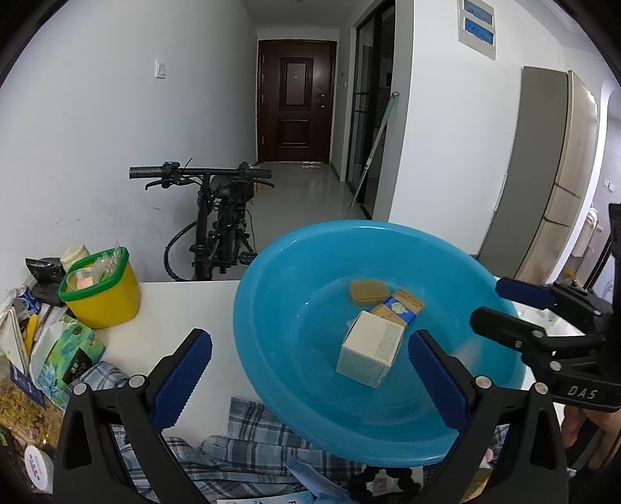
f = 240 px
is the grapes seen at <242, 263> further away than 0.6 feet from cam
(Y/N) Not found
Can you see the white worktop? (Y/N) Y
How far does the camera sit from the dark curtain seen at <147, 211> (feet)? Dark curtain not found
